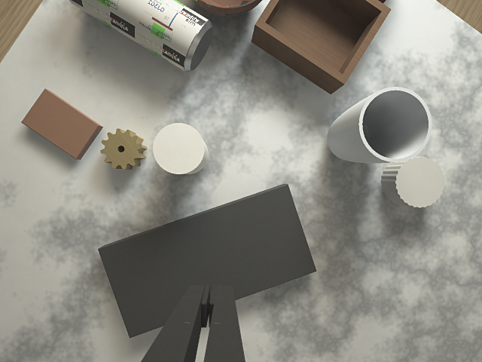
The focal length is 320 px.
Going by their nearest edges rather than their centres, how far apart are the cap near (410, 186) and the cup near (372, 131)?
2.4 centimetres.
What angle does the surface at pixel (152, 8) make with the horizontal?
1 deg.
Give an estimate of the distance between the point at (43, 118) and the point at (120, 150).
8.3 centimetres.
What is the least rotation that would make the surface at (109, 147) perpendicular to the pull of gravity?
0 deg.
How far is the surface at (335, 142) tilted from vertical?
5 deg.
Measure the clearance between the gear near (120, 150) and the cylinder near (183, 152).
2.2 centimetres.
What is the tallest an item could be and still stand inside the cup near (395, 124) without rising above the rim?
9.2 centimetres.
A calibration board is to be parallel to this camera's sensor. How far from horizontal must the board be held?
4 deg.
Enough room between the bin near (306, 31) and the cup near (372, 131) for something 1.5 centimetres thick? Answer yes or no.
Yes.
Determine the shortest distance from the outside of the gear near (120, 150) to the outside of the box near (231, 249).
6.6 centimetres.
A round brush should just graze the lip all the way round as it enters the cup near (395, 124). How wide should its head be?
5.5 centimetres.
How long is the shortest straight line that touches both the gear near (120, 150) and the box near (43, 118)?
1.4 centimetres.
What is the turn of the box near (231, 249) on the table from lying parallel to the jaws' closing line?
20 deg.
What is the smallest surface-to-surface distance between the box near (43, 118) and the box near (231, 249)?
9.3 centimetres.
